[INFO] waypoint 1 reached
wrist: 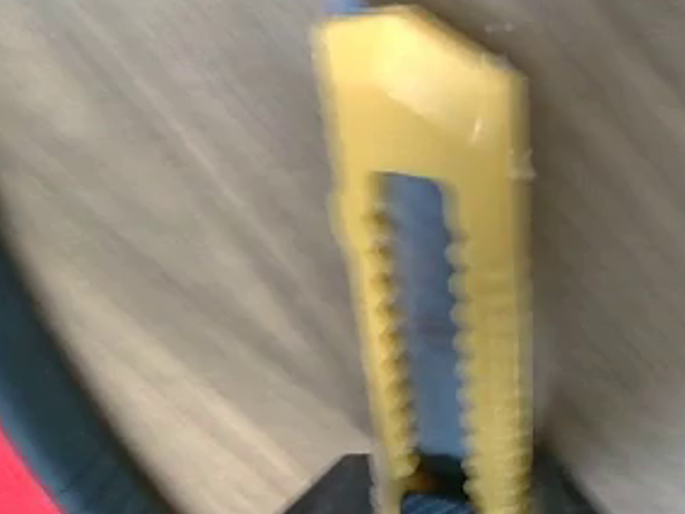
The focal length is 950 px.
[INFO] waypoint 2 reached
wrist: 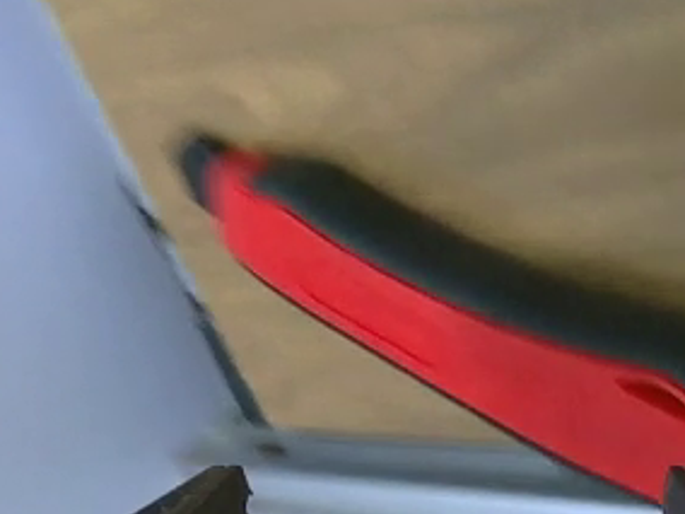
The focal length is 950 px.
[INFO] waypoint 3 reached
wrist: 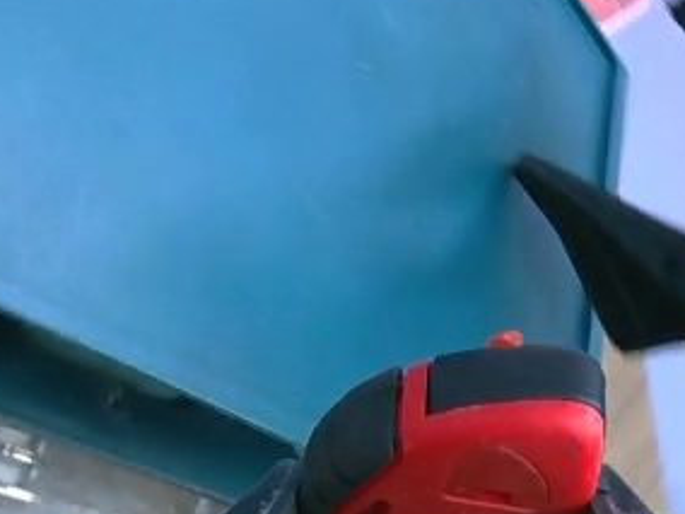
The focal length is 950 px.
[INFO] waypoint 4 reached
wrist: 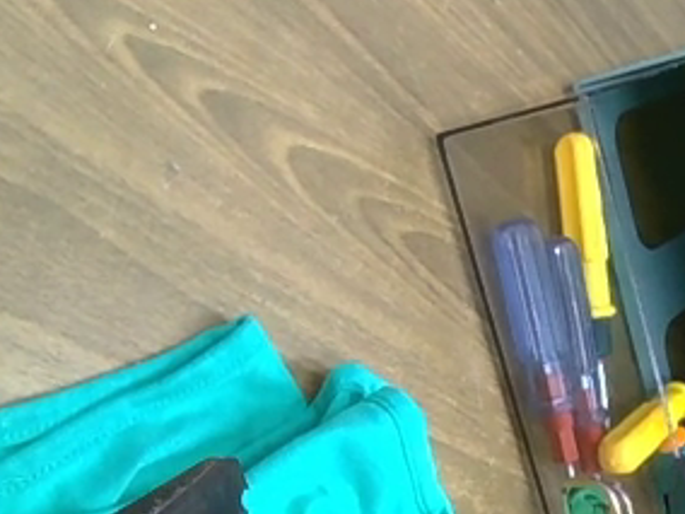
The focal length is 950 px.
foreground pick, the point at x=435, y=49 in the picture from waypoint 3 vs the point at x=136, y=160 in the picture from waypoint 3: the point at x=136, y=160 in the picture from waypoint 3
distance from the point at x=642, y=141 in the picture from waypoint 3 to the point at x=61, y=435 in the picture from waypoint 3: 65.8 centimeters
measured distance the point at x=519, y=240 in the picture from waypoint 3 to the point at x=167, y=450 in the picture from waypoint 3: 14.1 centimeters
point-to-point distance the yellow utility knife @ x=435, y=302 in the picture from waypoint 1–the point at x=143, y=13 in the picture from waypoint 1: 5.1 centimeters
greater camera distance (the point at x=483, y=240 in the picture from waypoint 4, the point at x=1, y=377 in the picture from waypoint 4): the point at x=483, y=240 in the picture from waypoint 4
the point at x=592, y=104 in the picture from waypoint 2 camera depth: 16.6 centimeters
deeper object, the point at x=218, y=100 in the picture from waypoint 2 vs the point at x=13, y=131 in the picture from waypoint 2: the point at x=13, y=131 in the picture from waypoint 2
